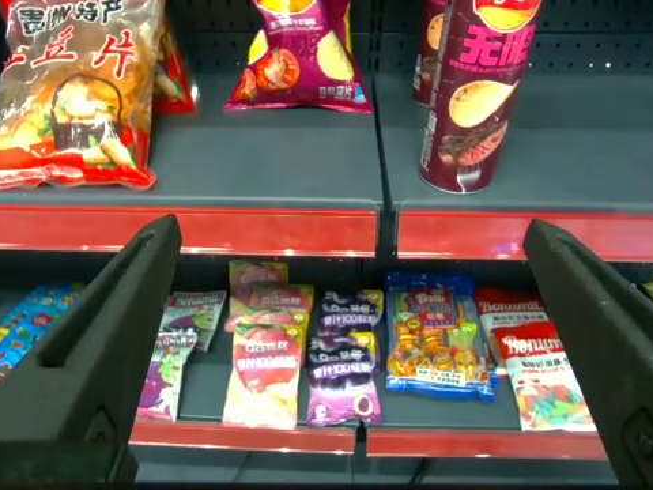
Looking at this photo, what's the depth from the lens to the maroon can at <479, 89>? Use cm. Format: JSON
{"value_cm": 33.5}

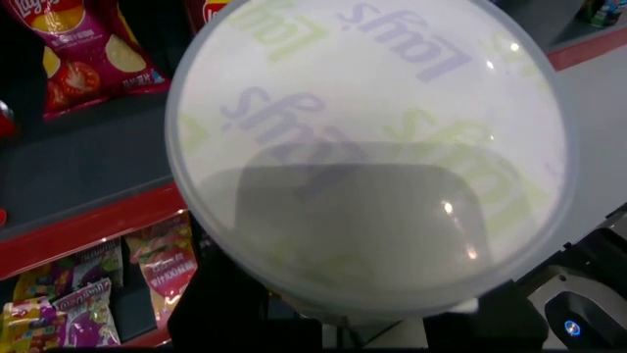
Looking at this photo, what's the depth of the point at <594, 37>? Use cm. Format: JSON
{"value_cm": 60.3}

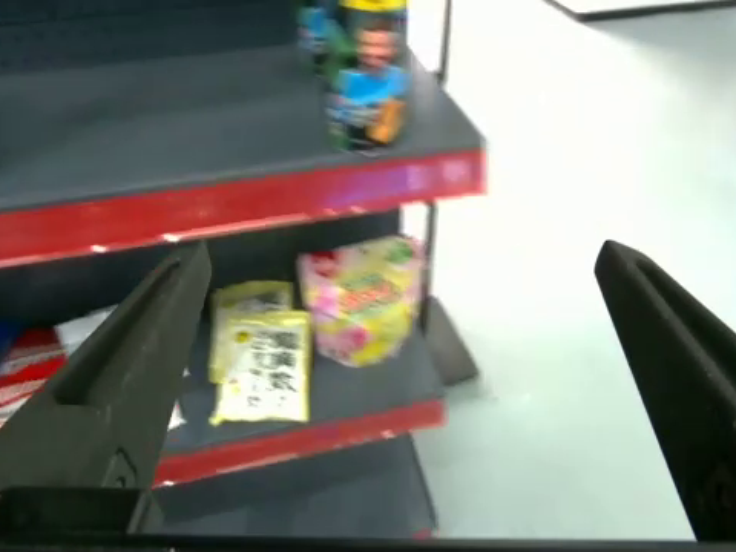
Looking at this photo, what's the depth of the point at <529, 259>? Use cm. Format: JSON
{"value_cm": 174.1}

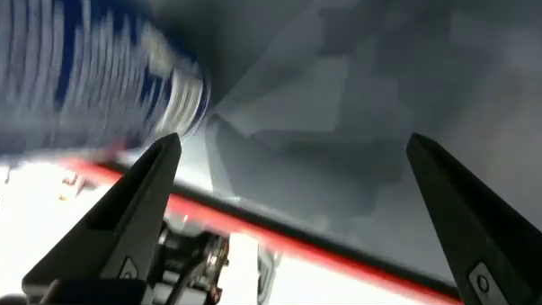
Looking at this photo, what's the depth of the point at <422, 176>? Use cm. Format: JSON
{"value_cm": 11.7}

